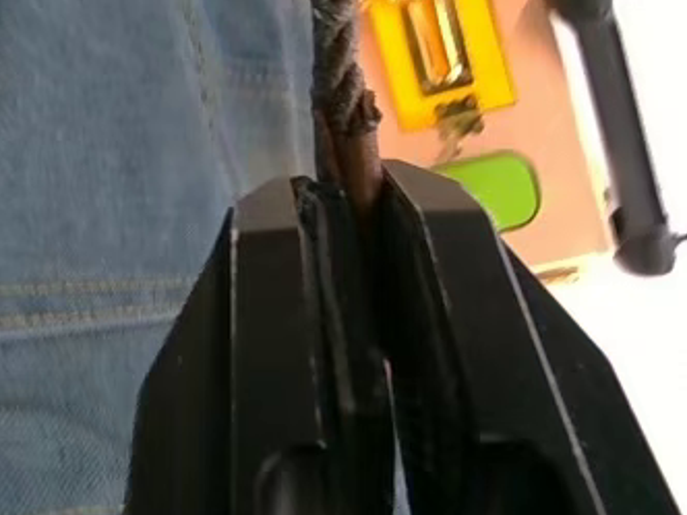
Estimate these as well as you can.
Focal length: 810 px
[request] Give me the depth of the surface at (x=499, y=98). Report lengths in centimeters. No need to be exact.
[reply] Roughly 49 centimeters.
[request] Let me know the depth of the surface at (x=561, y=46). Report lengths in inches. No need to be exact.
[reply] Roughly 19 inches.
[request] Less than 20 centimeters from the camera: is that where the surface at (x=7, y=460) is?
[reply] Yes.
